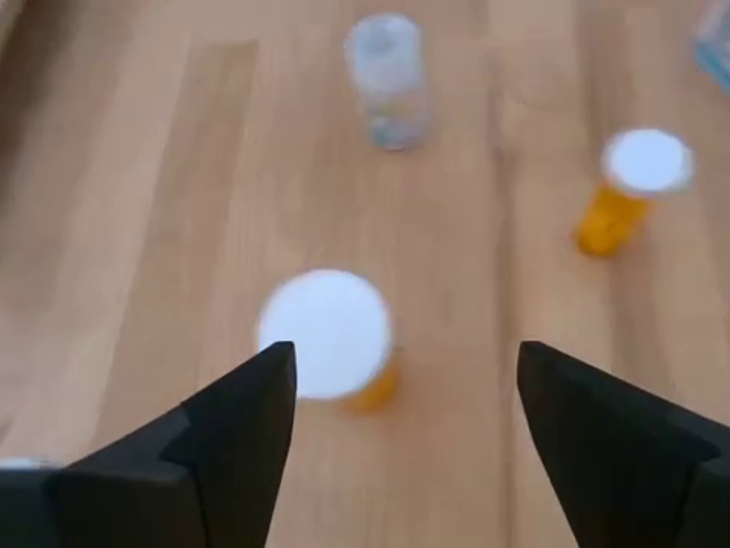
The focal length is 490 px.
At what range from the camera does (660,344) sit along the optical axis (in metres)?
0.208

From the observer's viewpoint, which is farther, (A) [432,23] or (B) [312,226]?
(A) [432,23]

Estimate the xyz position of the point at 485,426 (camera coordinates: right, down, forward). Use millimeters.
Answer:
(51, 64, 206)

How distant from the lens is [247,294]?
0.245m

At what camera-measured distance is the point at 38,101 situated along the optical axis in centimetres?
31.8

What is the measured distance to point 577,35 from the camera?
0.274 meters

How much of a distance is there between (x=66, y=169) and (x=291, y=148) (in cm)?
14.0

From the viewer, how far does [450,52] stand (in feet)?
0.927

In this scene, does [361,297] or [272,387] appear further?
[361,297]

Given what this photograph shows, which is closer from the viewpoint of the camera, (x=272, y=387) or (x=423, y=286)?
(x=272, y=387)

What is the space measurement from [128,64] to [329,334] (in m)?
0.262

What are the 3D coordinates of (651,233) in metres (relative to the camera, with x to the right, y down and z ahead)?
(0.132, -0.018, 0.226)

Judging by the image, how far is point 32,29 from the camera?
345 mm

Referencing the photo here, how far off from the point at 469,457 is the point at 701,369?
0.103 m

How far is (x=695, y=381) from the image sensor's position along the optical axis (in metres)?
0.201

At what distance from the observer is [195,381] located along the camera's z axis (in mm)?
232

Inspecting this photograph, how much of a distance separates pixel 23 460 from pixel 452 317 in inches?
8.41
